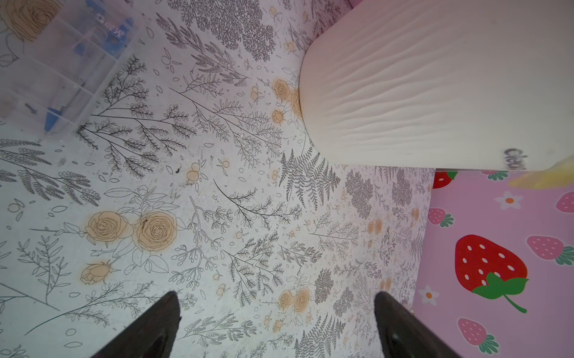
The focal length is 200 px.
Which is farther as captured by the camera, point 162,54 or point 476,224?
point 476,224

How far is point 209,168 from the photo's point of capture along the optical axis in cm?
24.0

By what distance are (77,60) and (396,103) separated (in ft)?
0.951

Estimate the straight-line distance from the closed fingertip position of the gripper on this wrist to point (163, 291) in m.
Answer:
0.182

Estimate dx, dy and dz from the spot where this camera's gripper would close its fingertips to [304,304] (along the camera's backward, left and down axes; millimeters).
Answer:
(-262, -46, 142)

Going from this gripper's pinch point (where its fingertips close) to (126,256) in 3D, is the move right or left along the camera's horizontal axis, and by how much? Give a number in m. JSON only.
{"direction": "left", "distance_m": 0.147}

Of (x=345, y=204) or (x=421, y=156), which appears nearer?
(x=421, y=156)

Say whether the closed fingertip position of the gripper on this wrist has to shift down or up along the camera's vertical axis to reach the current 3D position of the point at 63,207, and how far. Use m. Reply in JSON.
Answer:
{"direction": "up", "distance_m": 0.037}

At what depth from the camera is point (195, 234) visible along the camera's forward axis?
0.234 meters

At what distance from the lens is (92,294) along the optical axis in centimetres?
18.1

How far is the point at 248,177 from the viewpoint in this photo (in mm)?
274

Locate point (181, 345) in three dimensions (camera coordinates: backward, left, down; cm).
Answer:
(-23.1, 11.1, 17.0)

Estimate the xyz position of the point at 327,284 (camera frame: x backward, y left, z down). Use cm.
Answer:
(-39.6, -9.6, 17.7)

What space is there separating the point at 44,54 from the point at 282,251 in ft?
1.019

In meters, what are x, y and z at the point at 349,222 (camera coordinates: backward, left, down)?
(-0.433, -0.153, 0.069)

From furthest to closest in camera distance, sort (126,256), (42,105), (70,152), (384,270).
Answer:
1. (384,270)
2. (126,256)
3. (70,152)
4. (42,105)

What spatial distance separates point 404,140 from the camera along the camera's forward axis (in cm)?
23.4

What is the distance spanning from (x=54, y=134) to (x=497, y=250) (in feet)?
3.405

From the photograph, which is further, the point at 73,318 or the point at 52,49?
the point at 73,318

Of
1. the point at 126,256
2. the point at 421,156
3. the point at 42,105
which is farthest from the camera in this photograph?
the point at 421,156

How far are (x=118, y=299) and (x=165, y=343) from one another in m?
0.159

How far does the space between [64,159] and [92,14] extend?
0.113m

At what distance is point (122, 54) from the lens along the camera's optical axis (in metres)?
0.177

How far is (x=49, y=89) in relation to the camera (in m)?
0.149

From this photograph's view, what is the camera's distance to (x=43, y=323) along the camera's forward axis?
0.163 metres

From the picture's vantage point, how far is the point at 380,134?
0.250 m

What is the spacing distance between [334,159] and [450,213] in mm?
708
